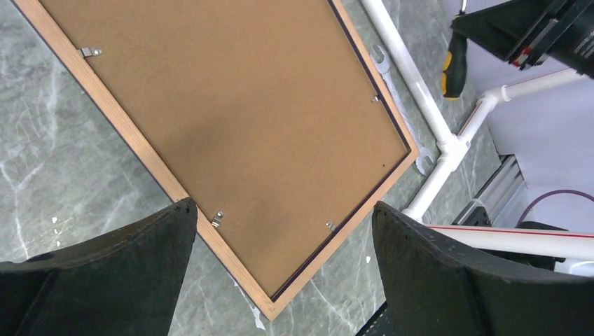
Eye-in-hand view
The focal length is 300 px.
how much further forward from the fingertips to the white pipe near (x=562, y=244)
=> It's 48 millimeters.
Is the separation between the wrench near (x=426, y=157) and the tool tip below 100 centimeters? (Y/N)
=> Y
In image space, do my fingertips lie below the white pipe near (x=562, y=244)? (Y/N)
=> N.
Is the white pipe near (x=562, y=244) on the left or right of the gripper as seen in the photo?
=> Easy: right.
